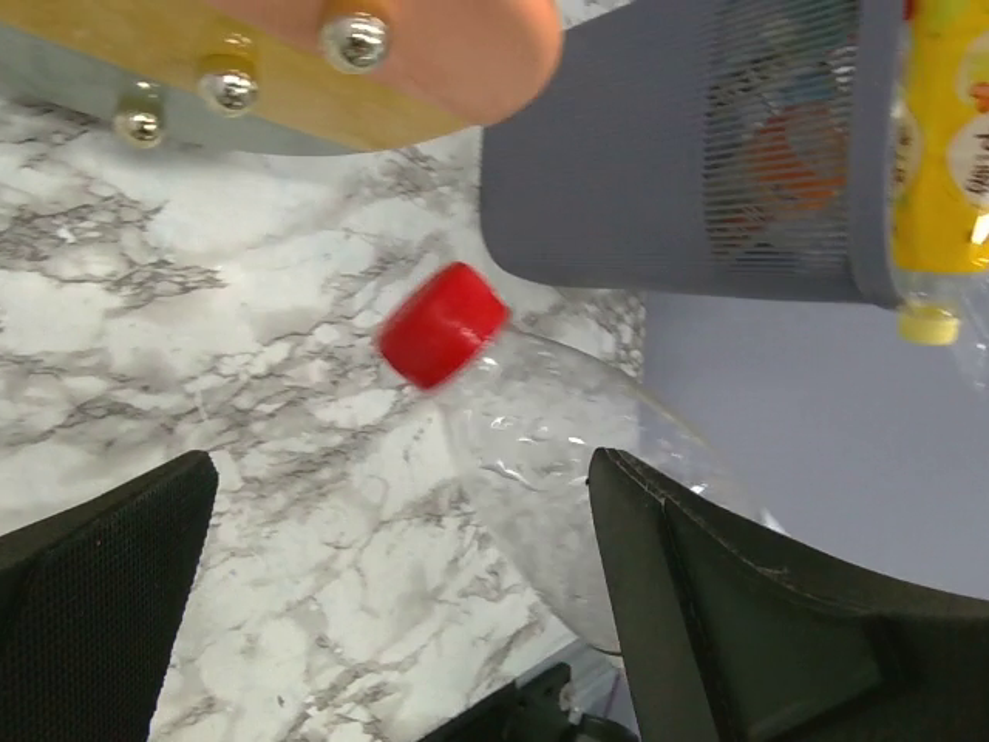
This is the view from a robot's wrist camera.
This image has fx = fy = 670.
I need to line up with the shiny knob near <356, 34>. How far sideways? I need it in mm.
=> About 14 mm left, I think.
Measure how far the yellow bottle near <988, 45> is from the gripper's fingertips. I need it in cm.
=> 37.8 cm away.
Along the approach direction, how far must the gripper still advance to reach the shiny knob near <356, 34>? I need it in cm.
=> Estimated 12.5 cm.
